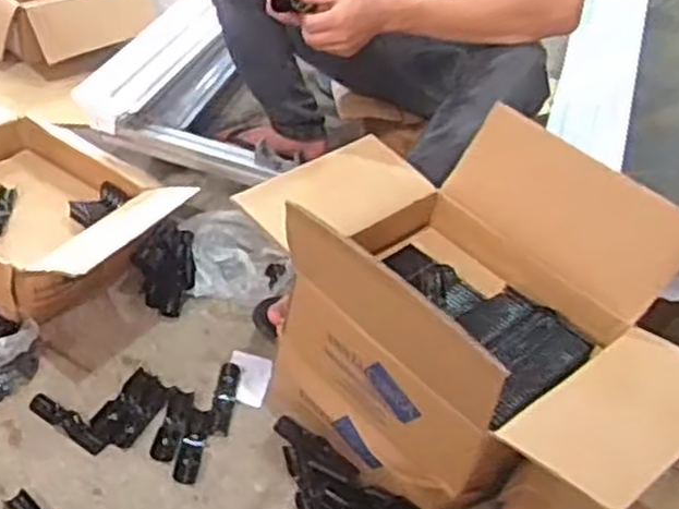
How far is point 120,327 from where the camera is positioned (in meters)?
1.250

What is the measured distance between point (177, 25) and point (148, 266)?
482 mm

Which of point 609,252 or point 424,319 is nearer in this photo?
point 424,319

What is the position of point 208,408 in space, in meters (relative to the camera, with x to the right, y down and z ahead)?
(-0.187, 0.220, 1.163)

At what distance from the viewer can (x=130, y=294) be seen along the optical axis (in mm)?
1295

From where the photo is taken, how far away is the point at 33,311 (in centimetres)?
118.8

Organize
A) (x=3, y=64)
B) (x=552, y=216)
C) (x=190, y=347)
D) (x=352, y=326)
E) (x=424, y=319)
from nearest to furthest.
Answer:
(x=424, y=319) → (x=352, y=326) → (x=552, y=216) → (x=190, y=347) → (x=3, y=64)

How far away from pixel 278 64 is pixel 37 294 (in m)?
0.589

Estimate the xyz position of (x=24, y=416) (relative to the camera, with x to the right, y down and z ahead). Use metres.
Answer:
(-0.434, 0.224, 1.080)

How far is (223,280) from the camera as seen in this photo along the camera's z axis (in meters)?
1.330

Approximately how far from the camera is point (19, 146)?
138.8 cm

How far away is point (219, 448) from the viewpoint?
1115mm

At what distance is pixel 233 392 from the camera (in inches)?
46.80

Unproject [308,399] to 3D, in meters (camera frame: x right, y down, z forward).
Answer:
(-0.042, 0.197, 1.121)

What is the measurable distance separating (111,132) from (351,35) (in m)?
0.450

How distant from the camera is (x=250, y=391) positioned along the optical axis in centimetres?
120.4

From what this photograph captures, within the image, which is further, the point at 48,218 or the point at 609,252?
the point at 48,218

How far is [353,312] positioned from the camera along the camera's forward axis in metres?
0.966

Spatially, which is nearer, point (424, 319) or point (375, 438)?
point (424, 319)

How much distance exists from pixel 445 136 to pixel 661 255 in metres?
0.336

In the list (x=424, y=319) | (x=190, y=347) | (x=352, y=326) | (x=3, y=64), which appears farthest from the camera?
(x=3, y=64)

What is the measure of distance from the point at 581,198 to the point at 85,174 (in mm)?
780

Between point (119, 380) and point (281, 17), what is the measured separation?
57.2cm
